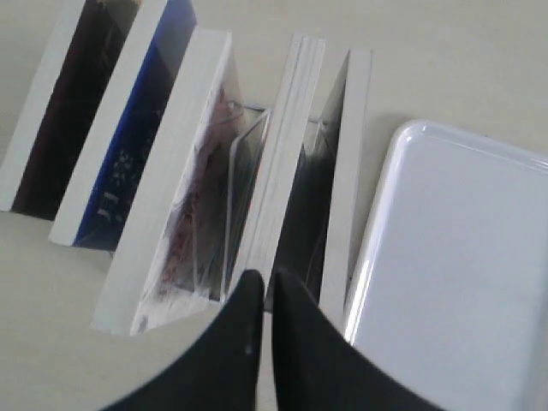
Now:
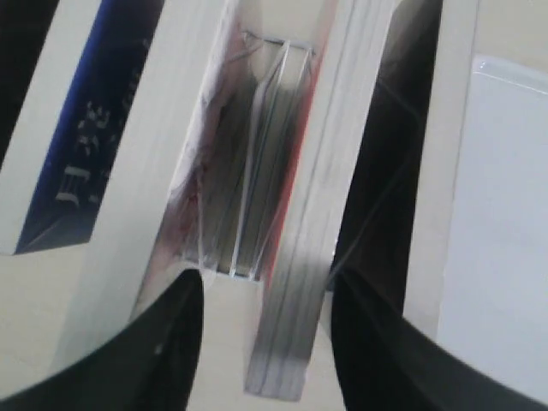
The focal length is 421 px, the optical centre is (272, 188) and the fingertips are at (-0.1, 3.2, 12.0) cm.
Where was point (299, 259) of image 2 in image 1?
[252, 258]
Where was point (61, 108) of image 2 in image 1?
[105, 152]
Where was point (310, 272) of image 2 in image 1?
[259, 268]
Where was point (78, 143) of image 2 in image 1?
[113, 177]
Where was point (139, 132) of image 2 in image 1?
[154, 165]
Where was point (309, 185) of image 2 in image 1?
[261, 201]
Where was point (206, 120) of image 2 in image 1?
[197, 162]
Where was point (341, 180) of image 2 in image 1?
[282, 195]
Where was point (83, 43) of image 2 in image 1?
[121, 111]
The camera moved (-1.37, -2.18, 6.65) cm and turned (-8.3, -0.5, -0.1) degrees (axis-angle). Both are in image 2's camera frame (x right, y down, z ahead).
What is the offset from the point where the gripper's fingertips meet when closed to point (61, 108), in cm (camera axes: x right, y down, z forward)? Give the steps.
Match in image 1: (105, 152)
Lens distortion: small
With the camera's turn undone = (105, 152) rotated by (8.3, 0.5, 0.1) degrees = (106, 89)
Disparity in x = 106 − 61 = 45 px
Pixels from centre = 106 − 272 = -166 px
Depth = (focal length × move right − pixels from centre × move ahead) / disparity = (421 × (-1.37) − (-166) × 6.65) / 45 = (-576.77 − (-1103.9)) / 45 = 527.13 / 45 = 11.7 cm
Right of the camera = (x − centre x) × depth / focal length = (61 − 272) × 11.7 / 421 = -5.9 cm
Down from the camera = (y − centre y) × depth / focal length = (108 − 188) × 11.7 / 421 = -2.2 cm
From the fingertips = (right, down, depth) − fingertips = (-5.9, -2.2, 11.7) − (-0.1, 3.2, 12.0) = (-5.8, -5.4, -0.3) cm
If I closed now, would that point be between the fingertips? no
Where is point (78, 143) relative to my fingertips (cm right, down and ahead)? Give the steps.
Match in image 1: (113, 177)
Lens distortion: small
With the camera's turn undone = (113, 177) rotated by (8.3, 0.5, 0.1) degrees = (115, 115)
Disparity in x = 115 − 78 = 37 px
Pixels from centre = 115 − 272 = -157 px
Depth = (focal length × move right − pixels from centre × move ahead) / disparity = (421 × (-1.37) − (-157) × 6.65) / 37 = (-576.77 − (-1044.05)) / 37 = 467.28 / 37 = 12.6 cm
Right of the camera = (x − centre x) × depth / focal length = (78 − 272) × 12.6 / 421 = -5.8 cm
Down from the camera = (y − centre y) × depth / focal length = (143 − 188) × 12.6 / 421 = -1.3 cm
From the fingertips = (right, down, depth) − fingertips = (-5.8, -1.3, 12.6) − (-0.1, 3.2, 12.0) = (-5.7, -4.5, 0.6) cm
If I closed now, would that point be between the fingertips? no
